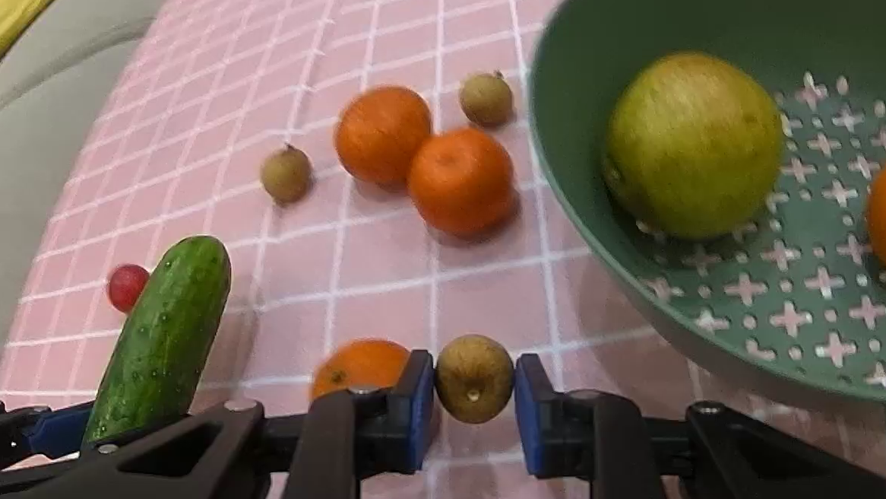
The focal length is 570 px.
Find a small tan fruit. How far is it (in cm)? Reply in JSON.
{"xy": [473, 380], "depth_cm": 13.0}
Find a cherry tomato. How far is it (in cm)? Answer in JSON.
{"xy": [127, 281], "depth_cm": 26.5}
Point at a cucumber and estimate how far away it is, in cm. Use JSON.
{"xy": [161, 353], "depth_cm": 17.4}
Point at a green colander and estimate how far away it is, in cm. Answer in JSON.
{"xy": [883, 51], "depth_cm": 19.1}
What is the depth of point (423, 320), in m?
0.224
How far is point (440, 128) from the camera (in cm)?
28.5
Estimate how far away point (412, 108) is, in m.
0.248
